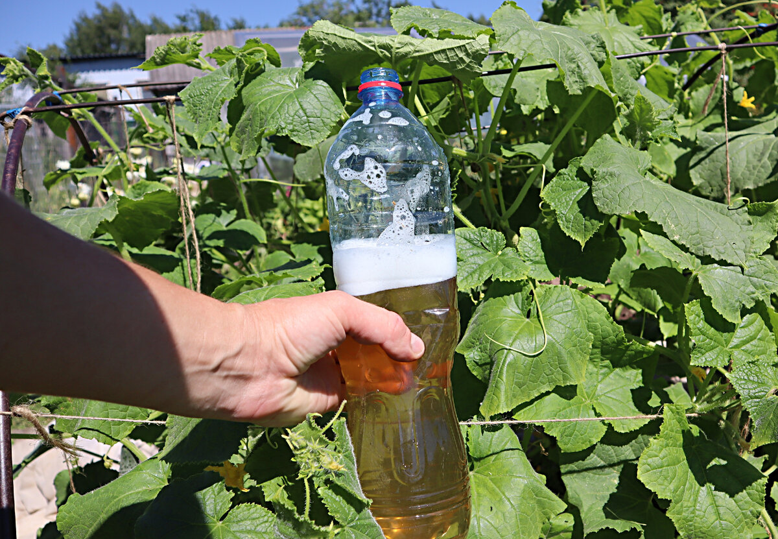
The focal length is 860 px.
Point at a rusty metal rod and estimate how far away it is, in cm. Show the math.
Pixel: (96, 104)
Opposite edges: (22, 109), (179, 97)
Apparent span = √((179 - 22)² + (109 - 97)²) = 157 px
Physical span ≈ 15.2 cm
Depth = focal length × physical span / apparent span = 860 × 15.2 / 157 = 83.3 cm
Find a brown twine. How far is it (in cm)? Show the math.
Pixel: (578, 418)
Opposite edges: (459, 423), (697, 416)
Apparent span = √((697 - 459)² + (423 - 416)²) = 238 px
Physical span ≈ 20.2 cm
Depth = focal length × physical span / apparent span = 860 × 20.2 / 238 = 73.0 cm
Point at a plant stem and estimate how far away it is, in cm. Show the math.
Pixel: (548, 155)
Opposite edges: (504, 219), (592, 88)
Apparent span = √((592 - 504)² + (219 - 88)²) = 158 px
Physical span ≈ 14.6 cm
Depth = focal length × physical span / apparent span = 860 × 14.6 / 158 = 79.5 cm
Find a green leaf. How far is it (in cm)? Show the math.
Pixel: (389, 50)
Opposite edges: (299, 45), (485, 56)
Apparent span = √((485 - 299)² + (56 - 45)²) = 186 px
Physical span ≈ 15.6 cm
Depth = focal length × physical span / apparent span = 860 × 15.6 / 186 = 72.1 cm
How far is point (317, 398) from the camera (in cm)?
64.4
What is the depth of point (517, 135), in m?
1.040
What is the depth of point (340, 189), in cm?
74.6
